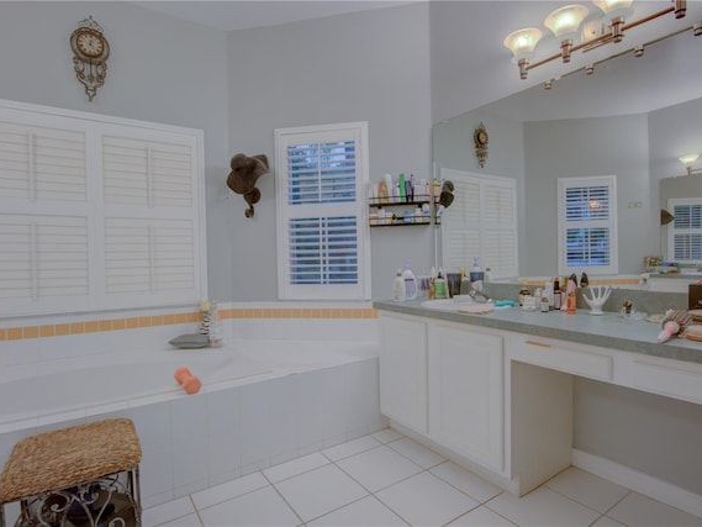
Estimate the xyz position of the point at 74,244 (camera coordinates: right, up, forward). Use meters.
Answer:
(-1.92, 0.13, 2.56)

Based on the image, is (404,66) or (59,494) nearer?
(59,494)

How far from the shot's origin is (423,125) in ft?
9.48

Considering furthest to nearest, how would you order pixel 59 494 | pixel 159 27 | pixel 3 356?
1. pixel 159 27
2. pixel 3 356
3. pixel 59 494

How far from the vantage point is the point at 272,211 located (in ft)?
10.2

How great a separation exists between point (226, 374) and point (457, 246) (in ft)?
5.74

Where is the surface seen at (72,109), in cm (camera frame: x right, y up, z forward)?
(-192, 106, 253)

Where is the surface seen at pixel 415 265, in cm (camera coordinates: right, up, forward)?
(50, -2, 293)

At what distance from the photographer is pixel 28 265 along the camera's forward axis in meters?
2.42

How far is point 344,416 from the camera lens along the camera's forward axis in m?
2.43

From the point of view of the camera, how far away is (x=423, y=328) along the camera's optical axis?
217cm

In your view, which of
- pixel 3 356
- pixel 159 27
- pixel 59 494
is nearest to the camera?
pixel 59 494

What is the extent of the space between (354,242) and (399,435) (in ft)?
4.70

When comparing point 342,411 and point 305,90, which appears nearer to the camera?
point 342,411

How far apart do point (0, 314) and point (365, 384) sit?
94.0 inches

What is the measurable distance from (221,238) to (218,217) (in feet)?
0.58

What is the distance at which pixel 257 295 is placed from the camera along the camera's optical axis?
10.3ft

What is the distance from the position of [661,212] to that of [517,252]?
2.30 feet

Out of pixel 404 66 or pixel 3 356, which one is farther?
pixel 404 66

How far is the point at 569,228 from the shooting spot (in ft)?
6.71

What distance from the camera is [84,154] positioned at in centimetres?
258

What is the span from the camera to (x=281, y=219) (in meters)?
3.08

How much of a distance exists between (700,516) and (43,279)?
3.79 metres
